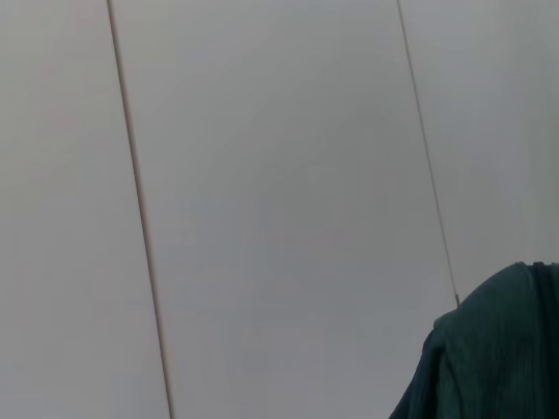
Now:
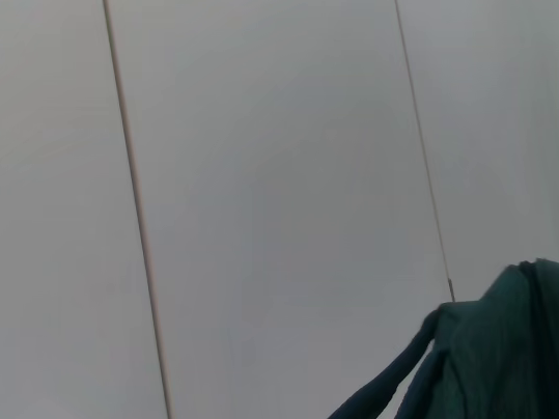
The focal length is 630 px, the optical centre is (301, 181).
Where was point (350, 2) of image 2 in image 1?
[355, 16]
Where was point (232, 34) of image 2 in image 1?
[238, 49]
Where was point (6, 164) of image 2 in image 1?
[11, 182]
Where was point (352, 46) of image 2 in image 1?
[357, 60]
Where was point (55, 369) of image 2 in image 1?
[59, 392]
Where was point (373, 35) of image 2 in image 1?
[379, 50]
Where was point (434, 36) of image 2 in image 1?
[439, 50]
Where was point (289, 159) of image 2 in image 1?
[296, 174]
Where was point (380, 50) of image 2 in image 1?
[385, 64]
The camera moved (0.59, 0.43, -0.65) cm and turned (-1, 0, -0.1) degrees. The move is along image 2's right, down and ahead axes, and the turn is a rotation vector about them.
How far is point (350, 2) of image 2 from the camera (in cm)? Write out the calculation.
Match in image 1: (355, 16)
Lens distortion: small
Corrected for the turn = (355, 16) rotated by (1, 0, 0.1) degrees = (356, 4)
Parallax in x = 356 - 350 = 6 px, too small to triangulate
Depth: about 65.5 cm
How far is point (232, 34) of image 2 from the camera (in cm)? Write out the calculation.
Match in image 1: (238, 49)
Lens distortion: small
Corrected for the turn = (238, 49) rotated by (1, 0, 0.1) degrees = (238, 37)
Parallax in x = 238 - 232 = 6 px, too small to triangulate
Depth: about 54.0 cm
